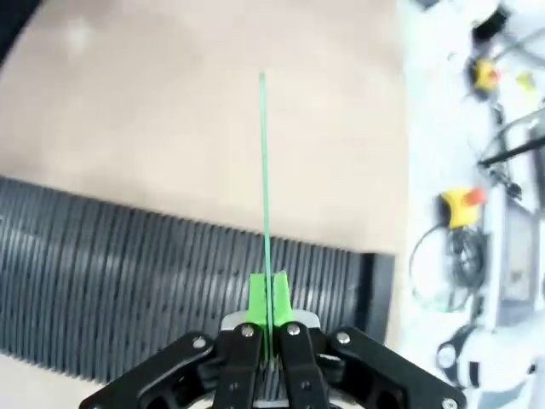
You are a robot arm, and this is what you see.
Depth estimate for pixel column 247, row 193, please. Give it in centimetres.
Maybe 34.0 centimetres.
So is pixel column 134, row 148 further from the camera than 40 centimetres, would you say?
nope
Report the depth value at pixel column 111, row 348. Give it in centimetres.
Depth: 24.3 centimetres.
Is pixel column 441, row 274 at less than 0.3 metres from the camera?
nope
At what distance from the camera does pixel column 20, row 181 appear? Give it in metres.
0.235 metres or so.
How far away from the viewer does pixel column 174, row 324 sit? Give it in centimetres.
It's 26.8 centimetres away.
